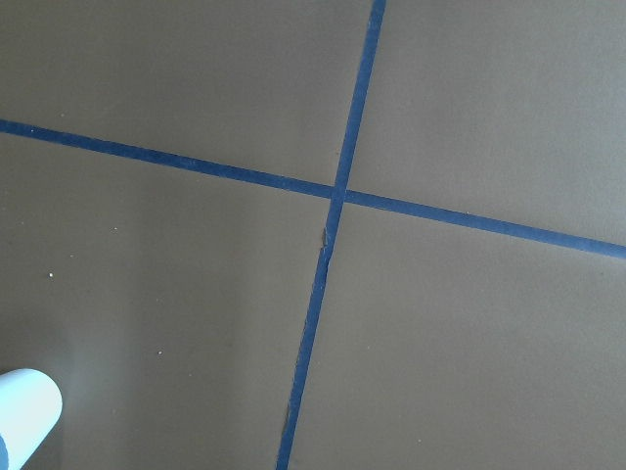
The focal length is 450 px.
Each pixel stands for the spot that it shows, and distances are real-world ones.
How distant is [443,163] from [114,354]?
0.309 metres

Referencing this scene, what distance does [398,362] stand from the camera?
37.4 cm

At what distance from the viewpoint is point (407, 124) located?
35.5 cm

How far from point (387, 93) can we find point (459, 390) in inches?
9.79

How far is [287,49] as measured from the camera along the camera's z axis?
0.350 m

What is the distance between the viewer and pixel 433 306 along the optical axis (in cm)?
36.9

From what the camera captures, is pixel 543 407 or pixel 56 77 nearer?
pixel 56 77

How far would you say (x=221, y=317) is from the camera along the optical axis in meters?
0.370

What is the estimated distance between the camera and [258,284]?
367 mm

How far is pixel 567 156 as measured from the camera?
35.8cm

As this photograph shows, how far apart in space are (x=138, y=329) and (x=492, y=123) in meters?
0.329

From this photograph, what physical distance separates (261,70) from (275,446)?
0.308 metres

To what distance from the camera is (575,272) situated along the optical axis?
1.204 ft

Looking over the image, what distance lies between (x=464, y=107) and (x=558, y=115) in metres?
0.074

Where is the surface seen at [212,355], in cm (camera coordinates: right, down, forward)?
(-8.4, 10.1, 37.3)

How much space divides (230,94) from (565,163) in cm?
27.0

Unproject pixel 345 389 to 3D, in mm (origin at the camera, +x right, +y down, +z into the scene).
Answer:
(26, 129, 376)

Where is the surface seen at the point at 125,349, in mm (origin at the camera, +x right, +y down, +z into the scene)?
(-155, 95, 372)

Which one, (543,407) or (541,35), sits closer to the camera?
(541,35)

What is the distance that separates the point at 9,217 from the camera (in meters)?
0.361

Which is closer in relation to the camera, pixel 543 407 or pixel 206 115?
pixel 206 115
